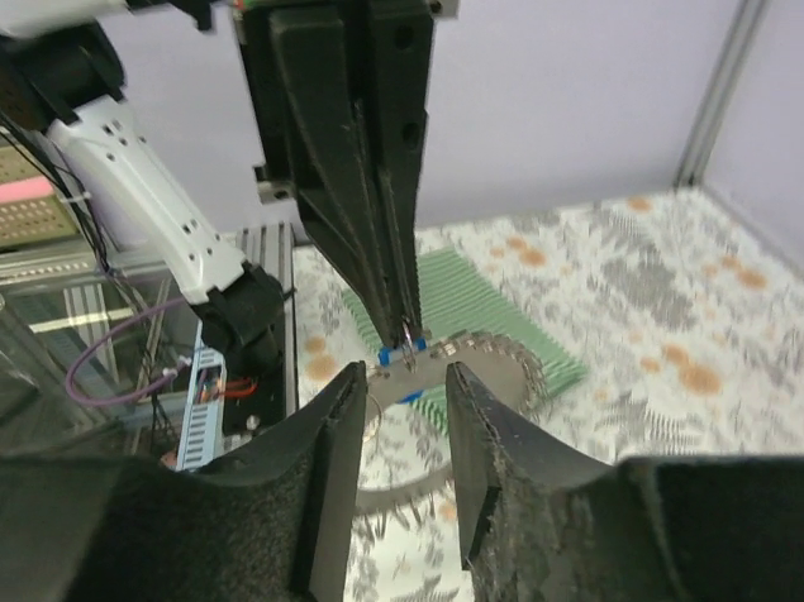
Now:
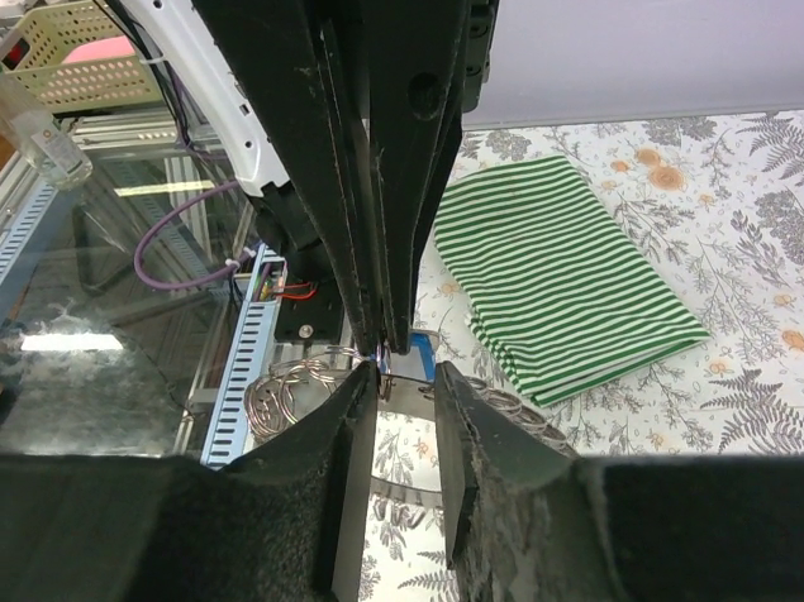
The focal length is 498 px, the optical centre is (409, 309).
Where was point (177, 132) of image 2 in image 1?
[96, 260]
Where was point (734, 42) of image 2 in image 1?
[560, 157]
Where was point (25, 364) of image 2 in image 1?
out of view
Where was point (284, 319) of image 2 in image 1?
[229, 415]
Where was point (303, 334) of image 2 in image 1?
[250, 426]
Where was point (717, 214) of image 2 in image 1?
[575, 280]
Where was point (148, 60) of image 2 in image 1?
[68, 198]
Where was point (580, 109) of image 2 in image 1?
[457, 212]
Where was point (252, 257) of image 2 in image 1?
[188, 365]
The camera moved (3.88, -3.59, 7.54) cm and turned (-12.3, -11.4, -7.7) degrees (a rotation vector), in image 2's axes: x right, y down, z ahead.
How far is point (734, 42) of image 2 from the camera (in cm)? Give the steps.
In image 1: (560, 157)
Lens distortion: small
Without the rotation = (560, 157) rotated by (12.3, 11.4, 7.7) degrees = (730, 42)
Shift in x = 730 − 734 = -4 px, too small to triangulate
Estimated depth ≈ 63.1 cm
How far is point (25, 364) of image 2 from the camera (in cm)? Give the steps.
In image 1: out of view, so can't triangulate
Estimated depth ≈ 54.5 cm
